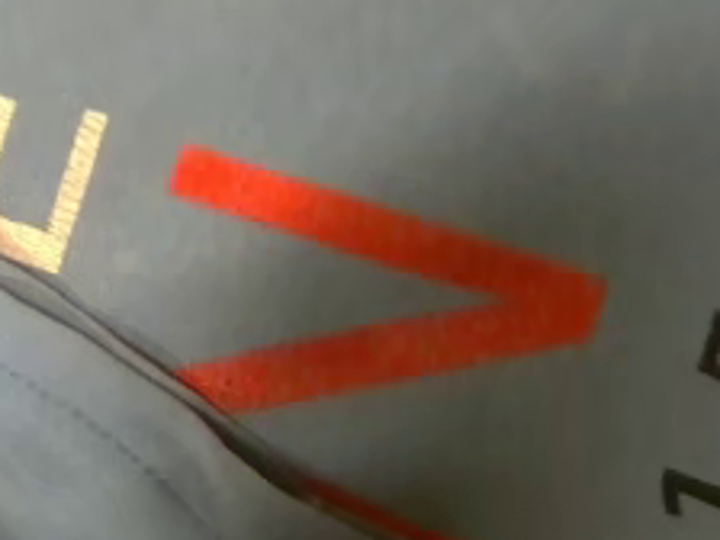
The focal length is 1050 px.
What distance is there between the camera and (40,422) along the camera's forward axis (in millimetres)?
140

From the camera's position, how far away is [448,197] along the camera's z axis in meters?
0.134

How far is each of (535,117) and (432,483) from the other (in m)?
0.047

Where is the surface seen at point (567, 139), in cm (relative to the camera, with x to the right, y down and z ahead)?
(2.5, -1.6, 13.2)

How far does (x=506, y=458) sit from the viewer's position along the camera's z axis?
130mm

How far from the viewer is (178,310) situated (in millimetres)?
139

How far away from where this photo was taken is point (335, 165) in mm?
136

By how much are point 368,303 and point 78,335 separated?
40mm

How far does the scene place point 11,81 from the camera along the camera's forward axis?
14.5cm

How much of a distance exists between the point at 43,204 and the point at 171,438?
0.124 feet

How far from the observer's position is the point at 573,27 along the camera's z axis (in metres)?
0.132

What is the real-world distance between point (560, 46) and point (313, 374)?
5.1cm

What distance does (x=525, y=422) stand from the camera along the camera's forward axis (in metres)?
0.130

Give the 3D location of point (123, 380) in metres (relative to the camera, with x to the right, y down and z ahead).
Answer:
(-0.032, 0.015, 0.138)

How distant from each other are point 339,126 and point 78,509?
0.062 meters

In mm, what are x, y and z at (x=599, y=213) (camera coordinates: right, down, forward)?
(28, -7, 130)

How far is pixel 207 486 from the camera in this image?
0.135 meters
